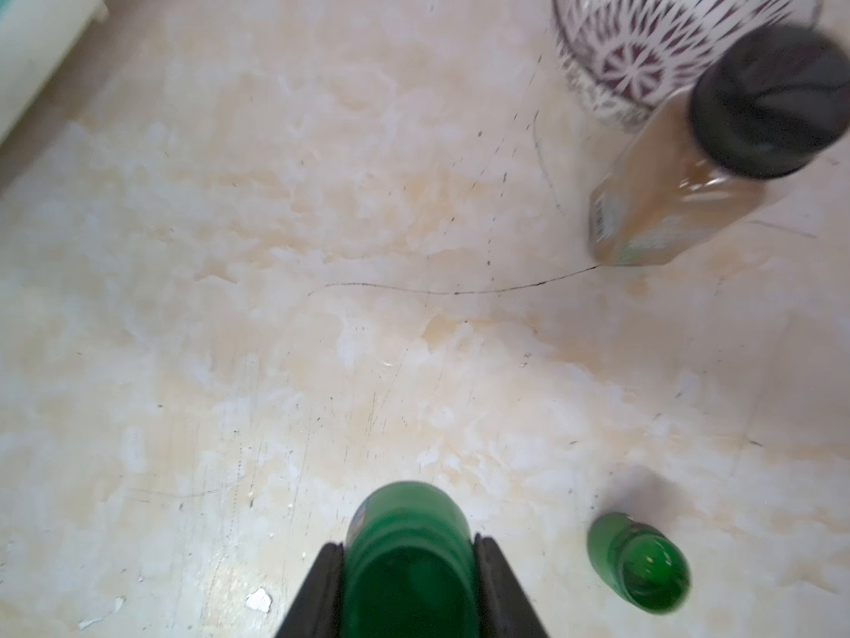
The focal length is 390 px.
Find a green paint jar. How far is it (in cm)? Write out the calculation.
Position in the image: (412, 621)
Edges: (344, 592), (477, 592)
Size in the image = 477 − 344 = 133 px
True size ≈ 2.6 cm
Depth = focal length × true size ÷ size in the image = 390 × 2.6 ÷ 133 = 7.6 cm
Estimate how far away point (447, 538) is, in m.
0.079
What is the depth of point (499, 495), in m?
0.210
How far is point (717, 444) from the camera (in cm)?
20.5
